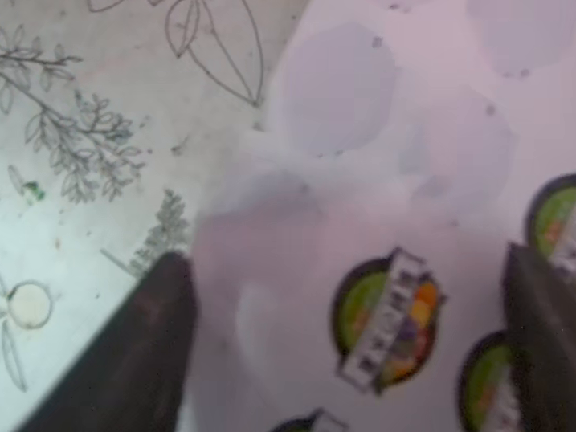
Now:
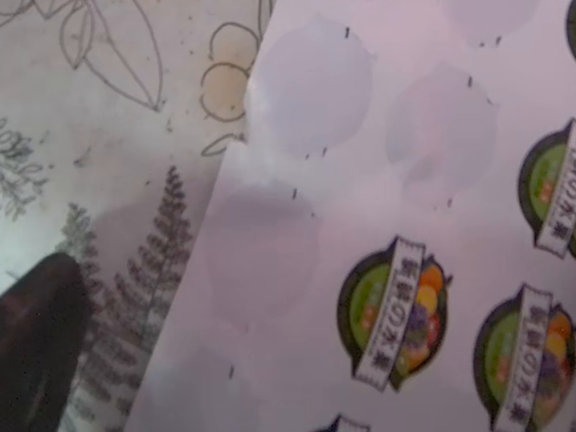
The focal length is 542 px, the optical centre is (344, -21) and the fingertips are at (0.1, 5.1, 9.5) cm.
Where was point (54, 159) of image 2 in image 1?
[152, 144]
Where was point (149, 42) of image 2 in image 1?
[252, 37]
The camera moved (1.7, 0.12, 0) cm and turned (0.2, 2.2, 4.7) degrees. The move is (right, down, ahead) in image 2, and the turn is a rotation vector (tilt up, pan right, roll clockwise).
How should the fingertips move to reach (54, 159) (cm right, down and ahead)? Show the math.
Same point in image 1: (152, 144)
Lens distortion: small
With the camera's turn undone = (152, 144) rotated by (-0.2, -2.2, -4.7) degrees = (143, 165)
Shift in x = 143 - 54 = 89 px
Pixels from centre = 143 - 344 = -201 px
Depth = (focal length × move right - pixels from centre × move ahead) / shift = (542 × 1.7 - (-201) × 0) / 89 = (921.4 - 0) / 89 = 921.4 / 89 = 10.4 cm
Right of the camera ≈ -5.6 cm
Down from the camera ≈ 3.2 cm
From the fingertips = (right, down, depth) - fingertips = (-5.6, 3.2, 10.4) - (0.1, 5.1, 9.5) = (-5.7, -1.9, 0.9) cm
Between the fingers? no
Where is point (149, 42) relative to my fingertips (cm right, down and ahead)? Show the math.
Same point in image 1: (252, 37)
Lens distortion: small
With the camera's turn undone = (252, 37) rotated by (-0.2, -2.2, -4.7) degrees = (236, 48)
Shift in x = 236 - 149 = 87 px
Pixels from centre = 236 - 344 = -108 px
Depth = (focal length × move right - pixels from centre × move ahead) / shift = (542 × 1.7 - (-108) × 0) / 87 = (921.4 - 0) / 87 = 921.4 / 87 = 10.6 cm
Right of the camera = (x - centre x) × depth / focal length = (149 - 344) × 10.6 / 542 = -3.8 cm
Down from the camera = (y - centre y) × depth / focal length = (42 - (-21)) × 10.6 / 542 = 1.2 cm
From the fingertips = (right, down, depth) - fingertips = (-3.8, 1.2, 10.6) - (0.1, 5.1, 9.5) = (-3.9, -3.9, 1.1) cm
Between the fingers? no
